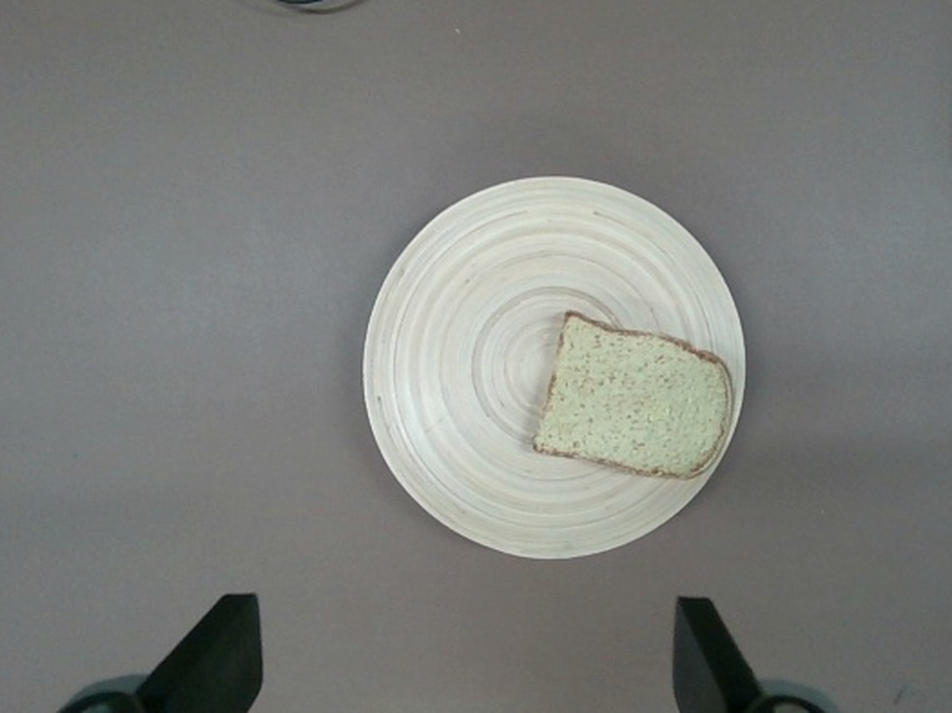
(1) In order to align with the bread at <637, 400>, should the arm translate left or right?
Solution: I'd say right.
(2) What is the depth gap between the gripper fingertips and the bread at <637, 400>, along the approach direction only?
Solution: 39.4 cm along the approach axis.
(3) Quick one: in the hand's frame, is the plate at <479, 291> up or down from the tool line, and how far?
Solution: Move the gripper 9.2 cm up.
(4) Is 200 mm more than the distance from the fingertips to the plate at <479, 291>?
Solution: no
